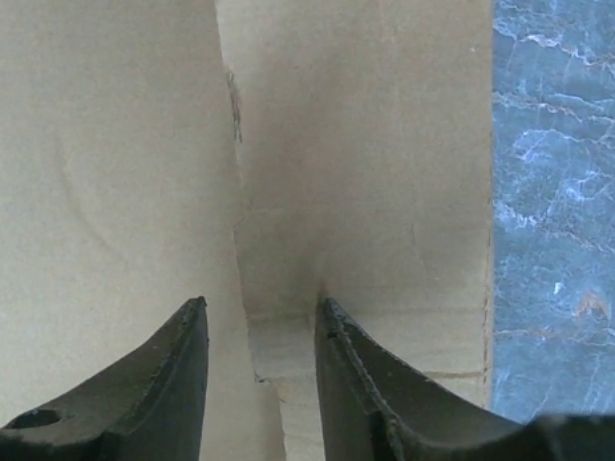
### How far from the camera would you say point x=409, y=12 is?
Roughly 0.122 metres.

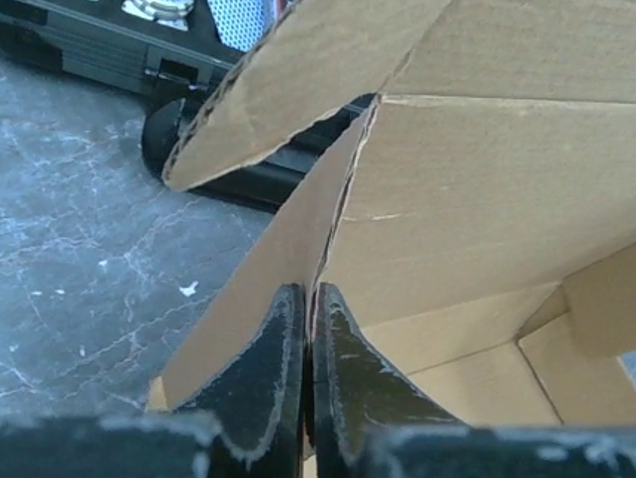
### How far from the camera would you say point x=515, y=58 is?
Roughly 0.127 metres.

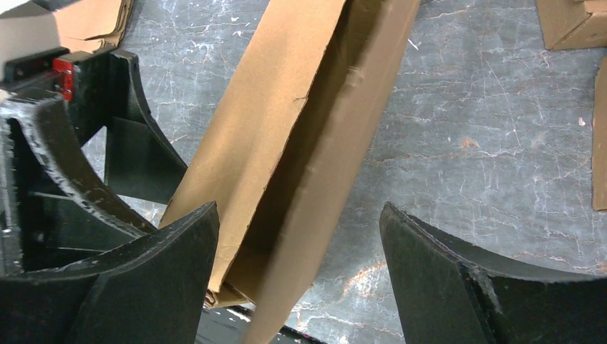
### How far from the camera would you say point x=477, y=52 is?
Roughly 0.379 metres.

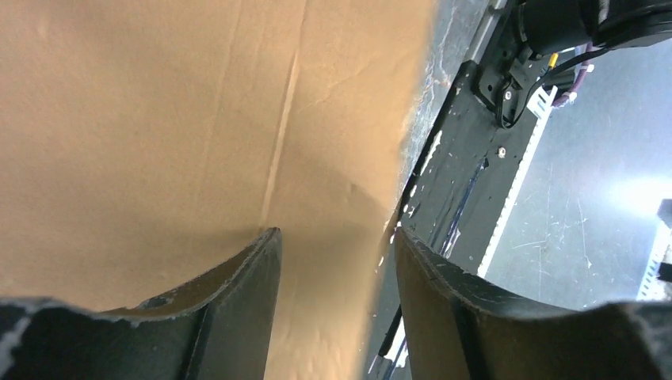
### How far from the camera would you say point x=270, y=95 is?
Roughly 0.161 metres.

